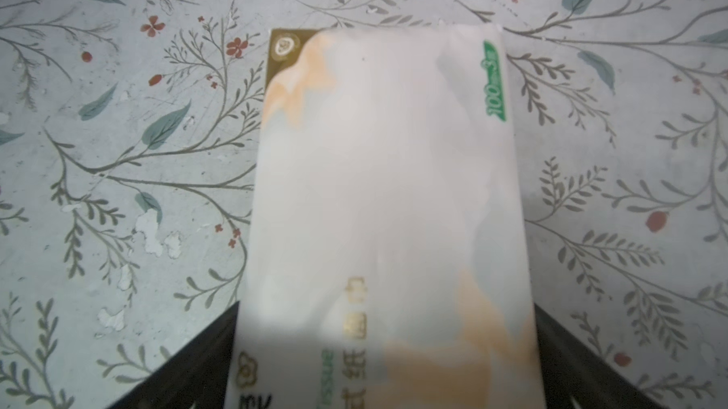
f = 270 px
Could you work out how far sideways the hand needs to shift to line up with the green tag?
=> Right 1.4 inches.
Should the gripper go up or down in the onboard camera view so it's aimed squarely at the green tag?
=> Up.
find the forward offset of the green tag from the fingertips along the approach axis
=> 1.3 inches.
